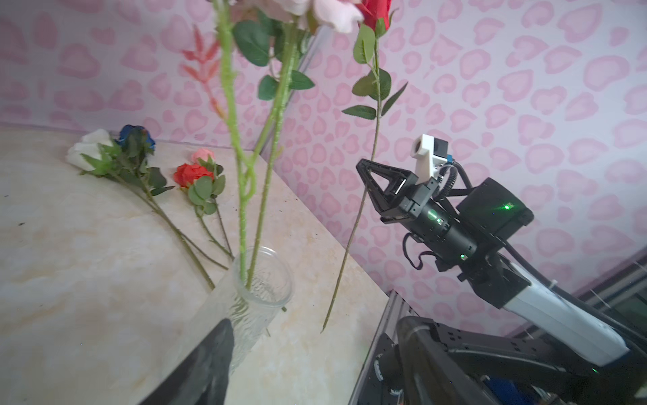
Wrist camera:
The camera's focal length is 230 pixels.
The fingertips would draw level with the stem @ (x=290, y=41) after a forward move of 17.7 centimeters.
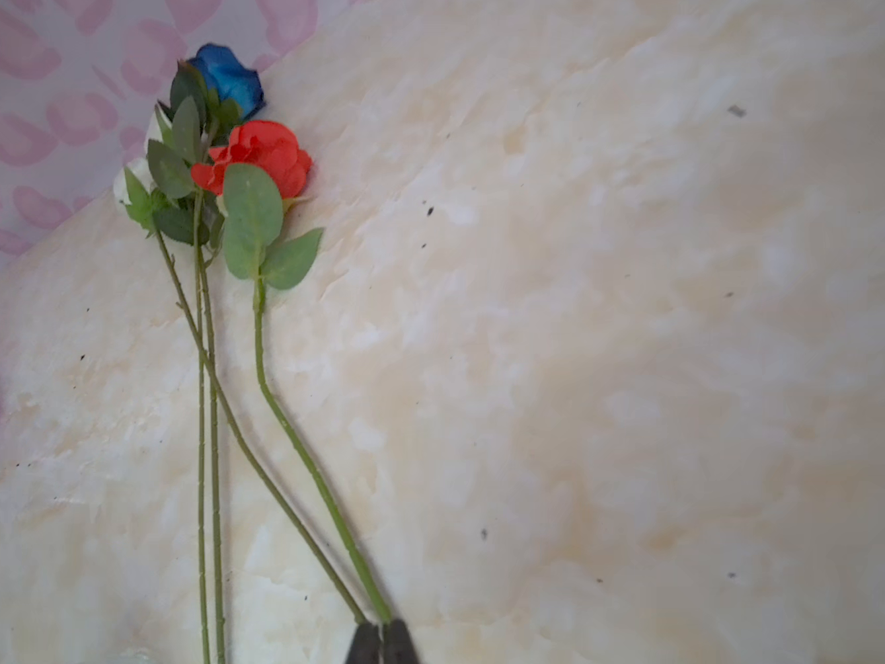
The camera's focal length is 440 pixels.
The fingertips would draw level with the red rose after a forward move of 28.5 centimeters.
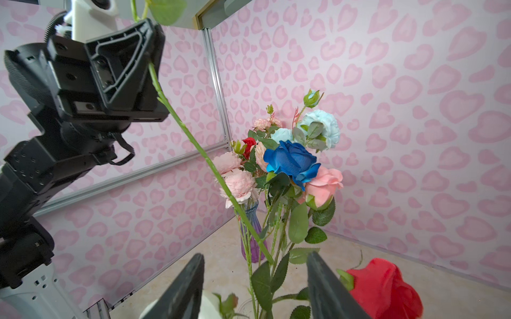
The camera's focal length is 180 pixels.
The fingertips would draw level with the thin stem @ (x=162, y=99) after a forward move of 12.0 centimeters.
